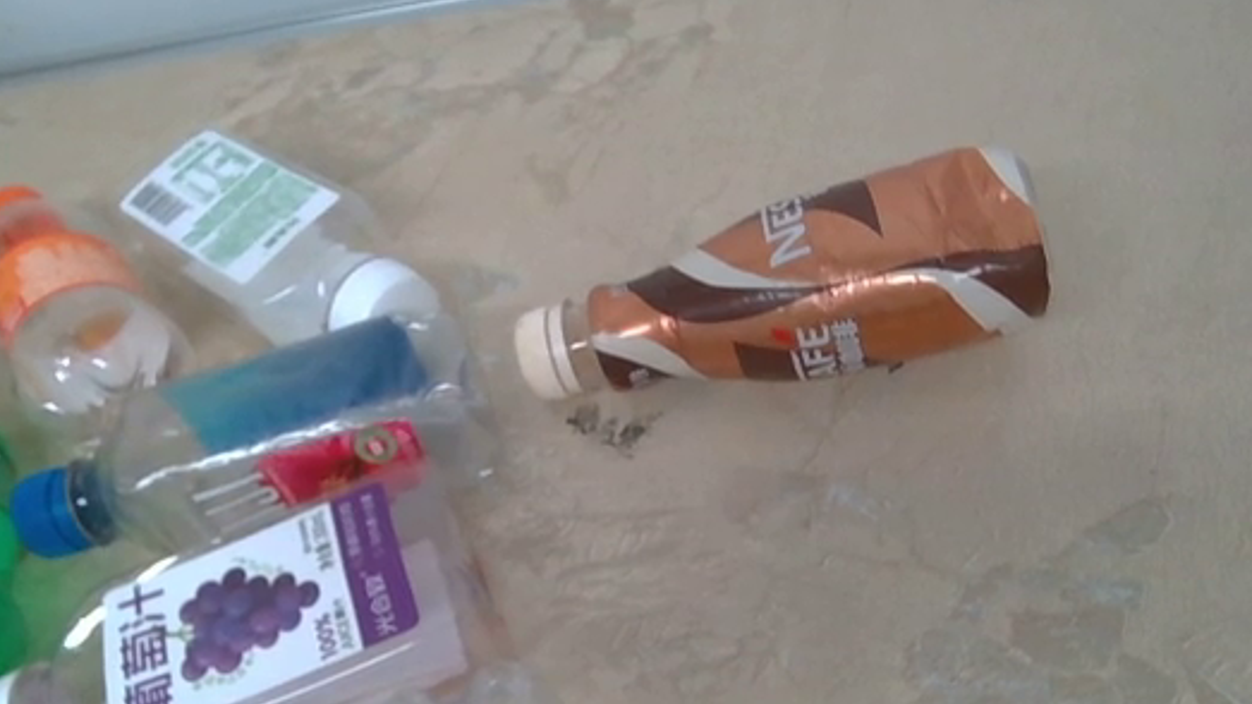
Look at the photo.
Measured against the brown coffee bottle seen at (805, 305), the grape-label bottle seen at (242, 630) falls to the left in the image.
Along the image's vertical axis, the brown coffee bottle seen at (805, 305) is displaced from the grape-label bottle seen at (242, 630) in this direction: up.
